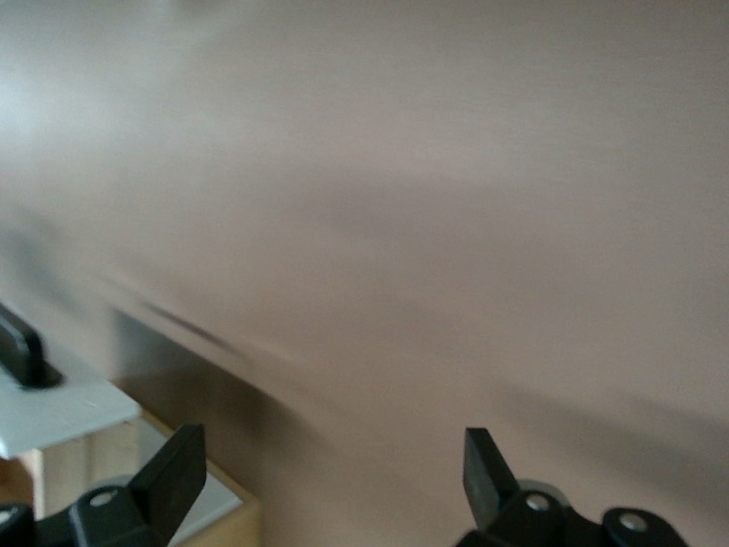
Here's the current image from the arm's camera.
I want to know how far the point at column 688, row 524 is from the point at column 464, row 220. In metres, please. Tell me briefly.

They're about 0.182 metres apart.

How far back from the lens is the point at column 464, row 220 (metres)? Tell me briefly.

The point at column 464, row 220 sits about 0.255 metres away.

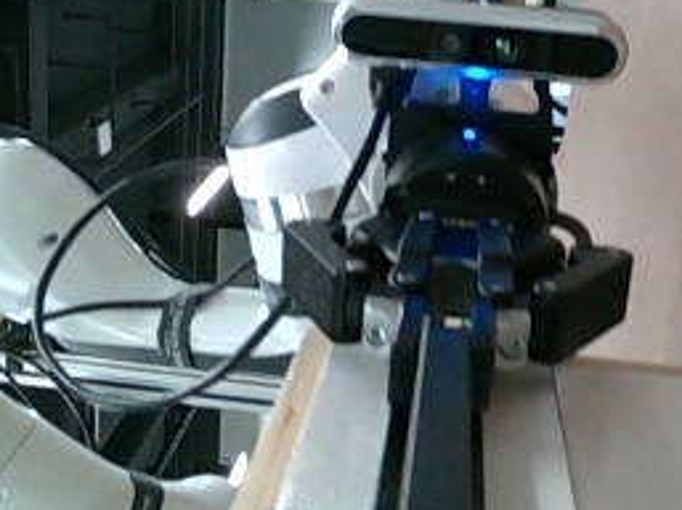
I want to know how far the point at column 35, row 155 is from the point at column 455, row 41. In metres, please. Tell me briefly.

They're about 0.376 metres apart.

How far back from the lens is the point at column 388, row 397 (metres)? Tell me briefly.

The point at column 388, row 397 sits about 0.317 metres away.

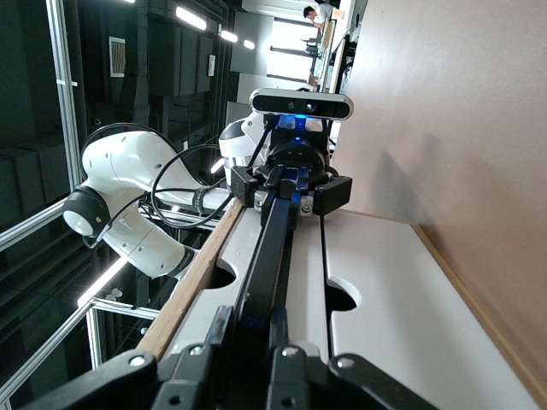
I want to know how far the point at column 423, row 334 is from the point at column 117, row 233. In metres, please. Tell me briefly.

They're about 0.719 metres apart.

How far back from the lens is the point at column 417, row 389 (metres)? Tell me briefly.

The point at column 417, row 389 sits about 0.151 metres away.

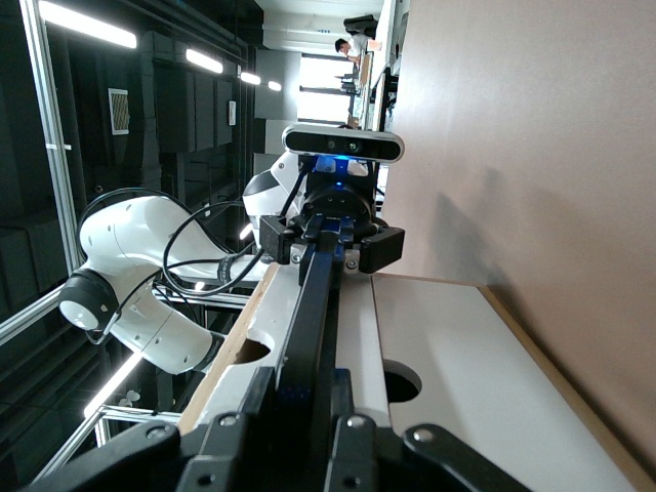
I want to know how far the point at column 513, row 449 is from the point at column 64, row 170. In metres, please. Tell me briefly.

They're about 1.636 metres apart.

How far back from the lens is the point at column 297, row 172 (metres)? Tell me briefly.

The point at column 297, row 172 sits about 0.426 metres away.

